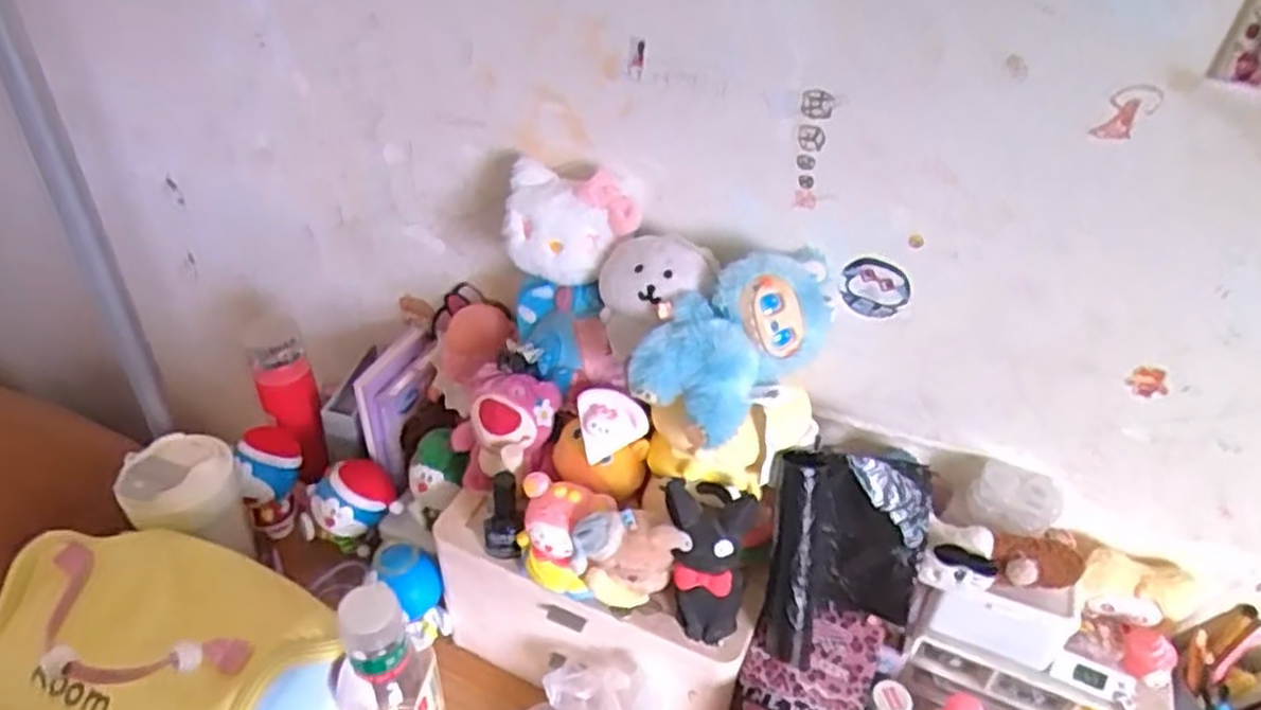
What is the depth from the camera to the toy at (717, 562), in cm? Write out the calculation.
Edges: (716, 484), (686, 636)
Real span parallel to the image plane ~ 10.9 cm
Span in the image = sqrt((716 - 686)**2 + (636 - 484)**2) = 155 px
Focal length ~ 830 px
Depth = focal length * real span / span in the image = 830 * 10.9 / 155 = 58.4 cm
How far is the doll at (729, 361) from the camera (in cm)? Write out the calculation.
Edges: (651, 404), (810, 249)
Real span parallel to the image plane ~ 15.0 cm
Span in the image = sqrt((810 - 651)**2 + (404 - 249)**2) = 222 px
Depth = focal length * real span / span in the image = 830 * 15.0 / 222 = 56.1 cm
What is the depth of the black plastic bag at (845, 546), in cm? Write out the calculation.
Edges: (802, 450), (802, 667)
Real span parallel to the image plane ~ 15.3 cm
Span in the image = 667 - 450 = 217 px
Depth = focal length * real span / span in the image = 830 * 15.3 / 217 = 58.5 cm
